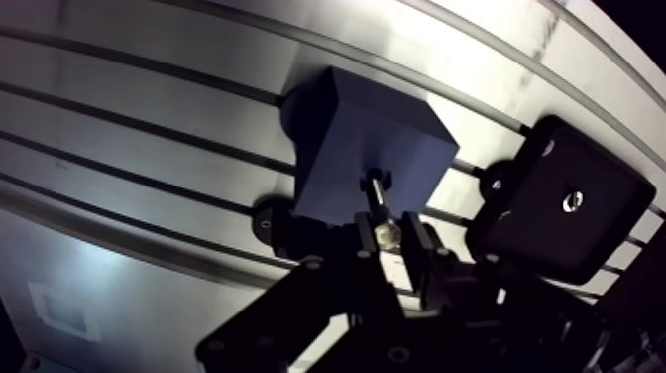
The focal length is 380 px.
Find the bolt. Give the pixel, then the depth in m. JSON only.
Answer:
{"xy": [380, 203], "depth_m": 0.187}

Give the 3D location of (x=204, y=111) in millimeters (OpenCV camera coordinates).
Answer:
(-82, -57, 262)

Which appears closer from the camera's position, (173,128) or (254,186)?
(173,128)

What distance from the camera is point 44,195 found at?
11.82 inches

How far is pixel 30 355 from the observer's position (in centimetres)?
44.1

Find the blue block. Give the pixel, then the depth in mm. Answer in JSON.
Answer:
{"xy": [362, 149], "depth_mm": 204}

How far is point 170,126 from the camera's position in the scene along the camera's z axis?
0.267 metres

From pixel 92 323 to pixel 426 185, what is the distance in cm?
42.0

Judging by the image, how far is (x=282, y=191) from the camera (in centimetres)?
30.3

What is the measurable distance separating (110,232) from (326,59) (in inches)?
10.02

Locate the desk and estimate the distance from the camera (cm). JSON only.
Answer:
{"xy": [149, 119], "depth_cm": 26.3}

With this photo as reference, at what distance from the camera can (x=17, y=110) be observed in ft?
0.815

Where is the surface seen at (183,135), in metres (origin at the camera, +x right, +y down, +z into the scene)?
(-0.103, -0.042, 0.277)

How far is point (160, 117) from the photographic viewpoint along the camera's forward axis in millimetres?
263

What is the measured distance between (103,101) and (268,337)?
24.1 cm

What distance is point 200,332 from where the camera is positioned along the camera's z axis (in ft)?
1.288

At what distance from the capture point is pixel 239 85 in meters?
0.258

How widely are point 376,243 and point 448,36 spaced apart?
167 mm

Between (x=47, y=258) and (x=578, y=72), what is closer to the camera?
(x=578, y=72)

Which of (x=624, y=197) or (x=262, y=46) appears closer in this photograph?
(x=262, y=46)
